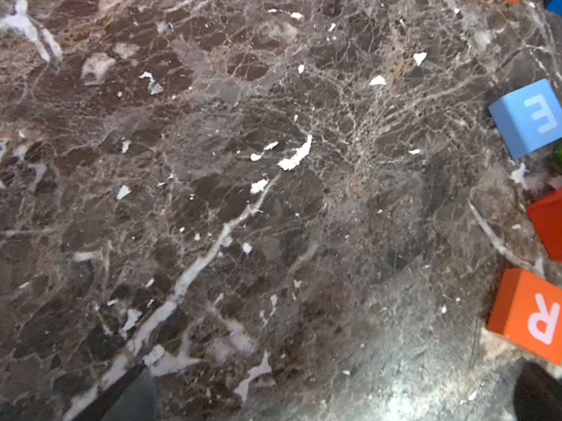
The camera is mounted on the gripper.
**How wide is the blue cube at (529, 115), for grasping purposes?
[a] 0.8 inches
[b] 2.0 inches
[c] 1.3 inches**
[c] 1.3 inches

